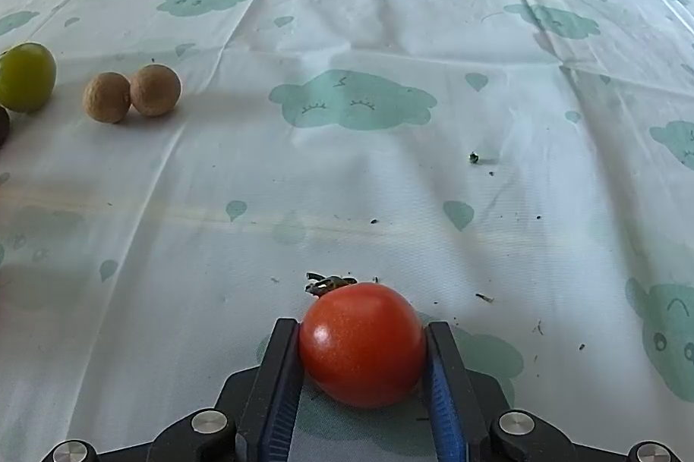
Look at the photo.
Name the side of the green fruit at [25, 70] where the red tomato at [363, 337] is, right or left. right
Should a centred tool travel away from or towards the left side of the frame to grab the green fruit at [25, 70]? towards
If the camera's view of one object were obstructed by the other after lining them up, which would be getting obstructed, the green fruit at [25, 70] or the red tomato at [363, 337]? the green fruit
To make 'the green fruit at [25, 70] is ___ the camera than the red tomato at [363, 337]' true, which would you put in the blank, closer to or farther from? farther from
